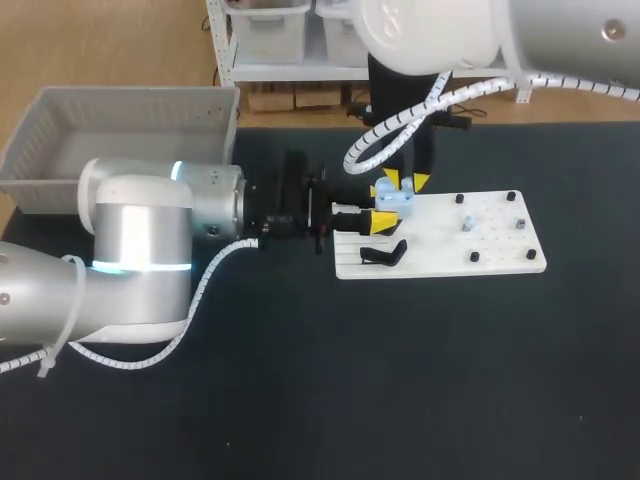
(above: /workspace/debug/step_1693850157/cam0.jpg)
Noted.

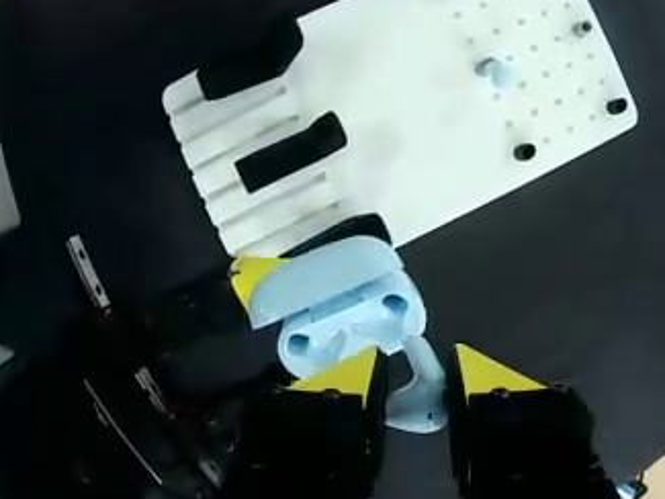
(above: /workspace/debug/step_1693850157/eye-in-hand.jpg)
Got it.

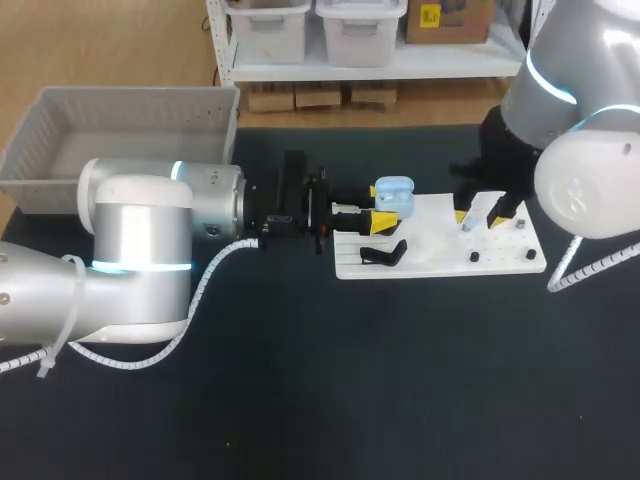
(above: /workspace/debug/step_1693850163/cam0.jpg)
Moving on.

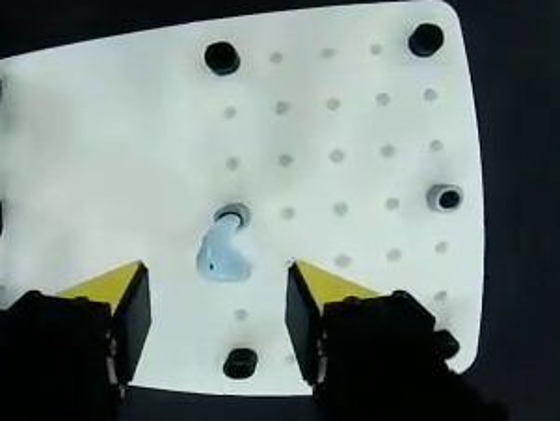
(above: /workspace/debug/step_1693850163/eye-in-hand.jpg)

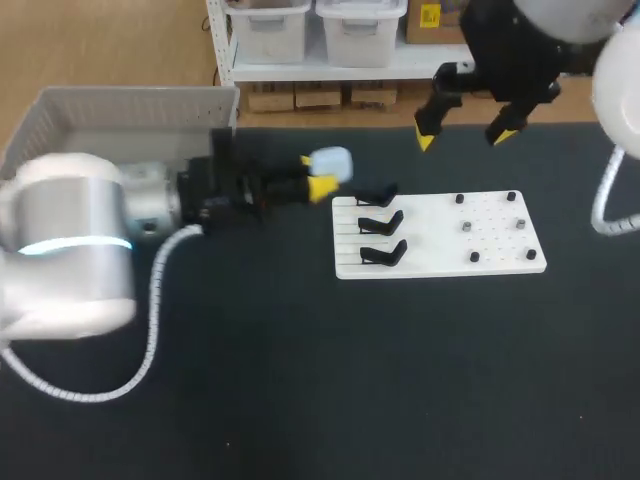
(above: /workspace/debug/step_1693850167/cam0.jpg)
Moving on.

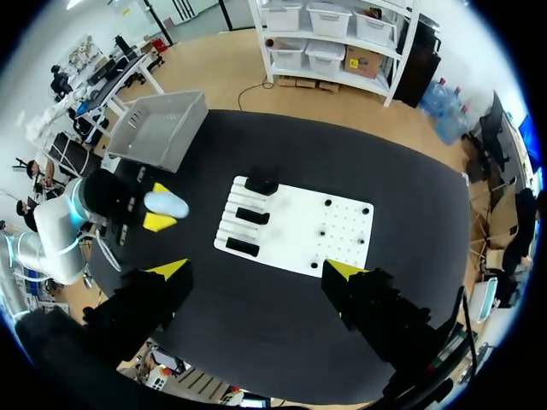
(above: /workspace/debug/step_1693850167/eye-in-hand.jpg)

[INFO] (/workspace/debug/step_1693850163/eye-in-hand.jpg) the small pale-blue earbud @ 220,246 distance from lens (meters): 0.12
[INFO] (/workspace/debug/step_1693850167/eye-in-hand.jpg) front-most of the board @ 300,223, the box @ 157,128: board
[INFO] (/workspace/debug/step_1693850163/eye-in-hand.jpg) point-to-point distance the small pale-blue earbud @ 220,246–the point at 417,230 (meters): 0.08
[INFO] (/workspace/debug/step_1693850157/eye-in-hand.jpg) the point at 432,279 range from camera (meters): 0.28
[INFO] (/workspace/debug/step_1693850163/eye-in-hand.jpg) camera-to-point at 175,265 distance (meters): 0.15
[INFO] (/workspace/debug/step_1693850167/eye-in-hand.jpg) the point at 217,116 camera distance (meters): 0.47
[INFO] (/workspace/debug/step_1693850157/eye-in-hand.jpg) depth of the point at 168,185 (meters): 0.28
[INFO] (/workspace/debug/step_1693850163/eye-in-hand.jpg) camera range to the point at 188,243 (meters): 0.15
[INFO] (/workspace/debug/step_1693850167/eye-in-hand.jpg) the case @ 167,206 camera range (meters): 0.19
